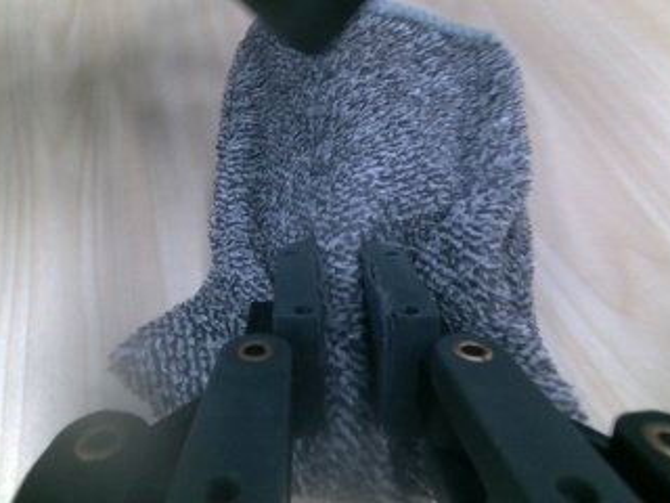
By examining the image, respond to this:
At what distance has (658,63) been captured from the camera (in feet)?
0.632

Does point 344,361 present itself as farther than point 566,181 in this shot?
No

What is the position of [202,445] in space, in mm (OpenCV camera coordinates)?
(-15, 22, 50)

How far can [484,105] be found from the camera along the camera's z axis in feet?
0.486

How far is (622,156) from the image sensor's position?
16.8 centimetres

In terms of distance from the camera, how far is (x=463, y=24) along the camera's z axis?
0.693 ft

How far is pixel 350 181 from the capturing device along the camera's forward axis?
0.421 ft

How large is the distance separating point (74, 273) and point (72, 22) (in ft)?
0.516

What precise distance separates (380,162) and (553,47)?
122 millimetres

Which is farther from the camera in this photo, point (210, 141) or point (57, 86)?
point (57, 86)

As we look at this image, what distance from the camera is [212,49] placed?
208 mm

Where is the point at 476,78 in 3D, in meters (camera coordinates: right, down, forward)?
(0.047, -0.059, 0.158)

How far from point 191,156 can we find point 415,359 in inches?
5.26

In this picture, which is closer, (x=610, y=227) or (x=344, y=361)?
(x=344, y=361)

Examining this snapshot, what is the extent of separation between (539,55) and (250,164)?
13.7 centimetres

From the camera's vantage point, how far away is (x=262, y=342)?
6.8cm

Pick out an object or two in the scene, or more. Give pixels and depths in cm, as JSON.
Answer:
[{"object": "cloth", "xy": [380, 137], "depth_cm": 13.8}]

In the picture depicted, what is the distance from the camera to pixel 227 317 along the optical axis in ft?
0.354
